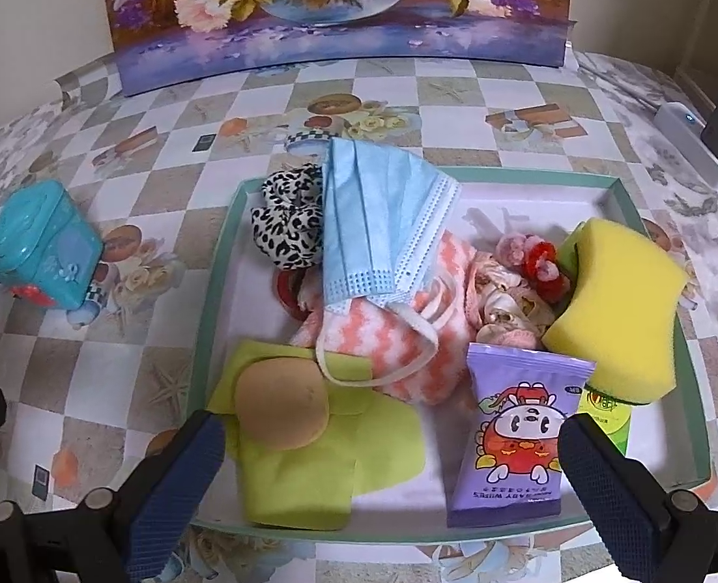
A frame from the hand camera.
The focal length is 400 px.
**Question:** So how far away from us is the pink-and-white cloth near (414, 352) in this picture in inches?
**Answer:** That's 8.4 inches.

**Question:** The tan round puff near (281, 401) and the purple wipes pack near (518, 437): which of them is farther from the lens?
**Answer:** The tan round puff is the more distant one.

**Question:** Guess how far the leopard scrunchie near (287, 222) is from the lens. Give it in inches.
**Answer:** The depth is 8.8 inches.

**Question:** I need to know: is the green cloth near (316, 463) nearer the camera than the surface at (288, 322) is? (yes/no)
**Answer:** yes

